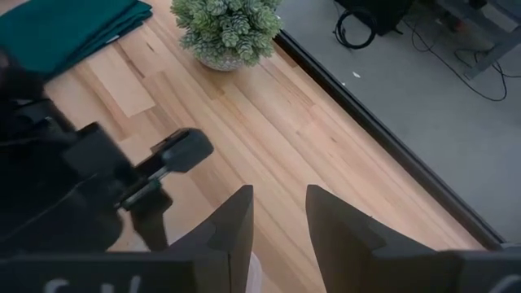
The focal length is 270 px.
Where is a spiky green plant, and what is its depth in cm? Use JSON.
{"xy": [228, 29], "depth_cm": 32.2}
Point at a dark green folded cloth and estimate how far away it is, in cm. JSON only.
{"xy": [66, 24], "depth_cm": 37.8}
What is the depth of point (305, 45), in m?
1.881
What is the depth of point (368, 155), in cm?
41.6
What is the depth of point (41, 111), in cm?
14.7
